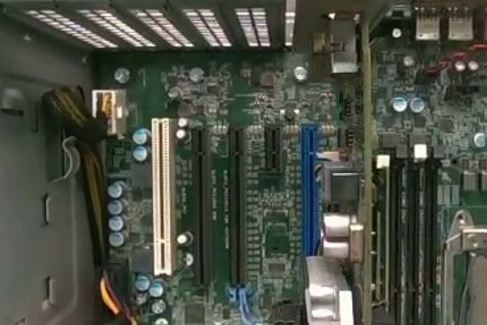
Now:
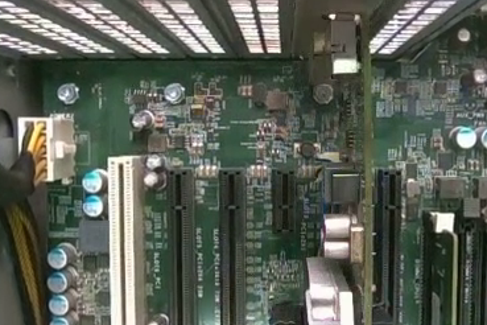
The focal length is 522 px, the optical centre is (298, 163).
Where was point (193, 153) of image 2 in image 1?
[209, 117]
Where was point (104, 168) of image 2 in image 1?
[148, 127]
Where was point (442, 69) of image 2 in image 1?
[384, 57]
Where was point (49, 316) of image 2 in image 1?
[109, 231]
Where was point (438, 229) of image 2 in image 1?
[379, 166]
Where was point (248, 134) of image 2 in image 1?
[248, 103]
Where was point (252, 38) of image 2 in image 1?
[250, 36]
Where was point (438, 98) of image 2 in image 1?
[381, 77]
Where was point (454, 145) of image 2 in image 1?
[392, 110]
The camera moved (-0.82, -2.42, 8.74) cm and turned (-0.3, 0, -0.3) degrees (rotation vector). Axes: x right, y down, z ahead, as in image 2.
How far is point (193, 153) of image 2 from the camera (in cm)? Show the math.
Match in image 1: (209, 117)
Lens distortion: small
With the camera's turn undone = (209, 117) rotated by (0.3, 0, 0.3) degrees = (209, 114)
Shift in y = 114 - 153 = -39 px
Pixels from centre = 114 - 163 = -49 px
Depth = (focal length * move down - pixels from centre * move ahead) / shift = (522 * (-2.42) - (-49) * 8.74) / (-39) = (-1263.24 - (-428.26)) / (-39) = -834.98 / (-39) = 21.4 cm
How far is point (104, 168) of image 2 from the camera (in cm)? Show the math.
Match in image 1: (148, 127)
Lens distortion: small
With the camera's turn undone = (148, 127) rotated by (0.3, 0, 0.3) degrees = (148, 123)
Shift in y = 123 - 168 = -45 px
Pixels from centre = 123 - 163 = -40 px
Depth = (focal length * move down - pixels from centre * move ahead) / shift = (522 * (-2.42) - (-40) * 8.74) / (-45) = (-1263.24 - (-349.6)) / (-45) = -913.64 / (-45) = 20.3 cm
